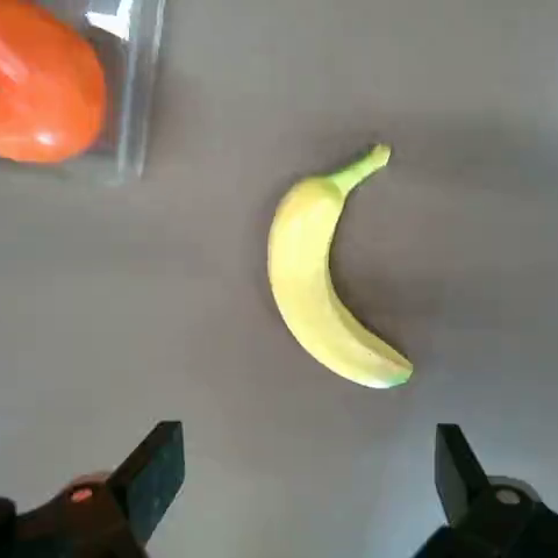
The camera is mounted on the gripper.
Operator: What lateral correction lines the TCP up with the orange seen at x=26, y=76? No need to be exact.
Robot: Roughly 13 cm left.
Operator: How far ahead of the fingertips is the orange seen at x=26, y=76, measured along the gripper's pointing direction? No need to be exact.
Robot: Around 6 cm to go.
